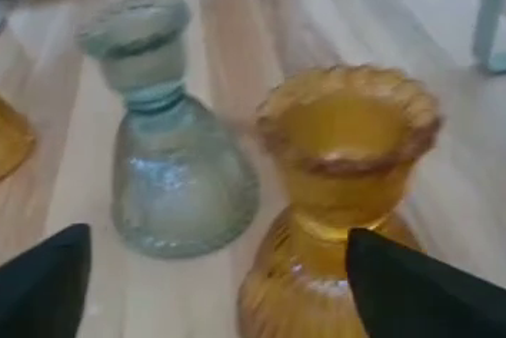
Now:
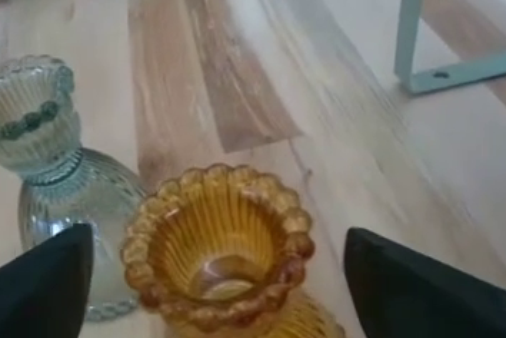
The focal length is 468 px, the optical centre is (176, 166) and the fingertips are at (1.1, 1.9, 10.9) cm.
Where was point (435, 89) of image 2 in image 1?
out of view
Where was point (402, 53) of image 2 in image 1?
[483, 34]
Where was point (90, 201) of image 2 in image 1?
[184, 142]
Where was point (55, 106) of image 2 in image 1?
[174, 31]
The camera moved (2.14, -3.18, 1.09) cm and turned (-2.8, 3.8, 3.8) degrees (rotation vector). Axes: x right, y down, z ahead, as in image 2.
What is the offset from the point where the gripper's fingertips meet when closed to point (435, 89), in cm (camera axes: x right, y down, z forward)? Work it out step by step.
Match in image 1: out of view, so can't triangulate
Depth ≈ 22.4 cm
Right of the camera = (x - centre x) · depth / focal length = (435 - 176) · 22.4 / 468 = 12.4 cm
Down from the camera = (y - centre y) · depth / focal length = (89 - 166) · 22.4 / 468 = -3.7 cm
From the fingertips = (right, down, depth) - fingertips = (12.4, -3.7, 22.4) - (1.1, 1.9, 10.9) = (11.3, -5.6, 11.5) cm
Between the fingers? no
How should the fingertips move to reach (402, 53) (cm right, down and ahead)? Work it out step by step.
Match in image 1: (483, 34)
Lens distortion: small
Corrected for the turn = (483, 34) rotated by (2.8, -3.8, -3.8) degrees = (435, -4)
Shift in y = -4 - 53 = -57 px
Pixels from centre = -4 - 166 = -170 px
Depth = (focal length · move down - pixels from centre · move ahead) / shift = (468 · (-3.18) - (-170) · 1.09) / (-57) = (-1488.24 - (-185.3)) / (-57) = -1302.94 / (-57) = 22.9 cm
Right of the camera = (x - centre x) · depth / focal length = (402 - 176) · 22.9 / 468 = 11.1 cm
Down from the camera = (y - centre y) · depth / focal length = (53 - 166) · 22.9 / 468 = -5.5 cm
From the fingertips = (right, down, depth) - fingertips = (11.1, -5.5, 22.9) - (1.1, 1.9, 10.9) = (10.0, -7.4, 12.0) cm
Between the fingers? no
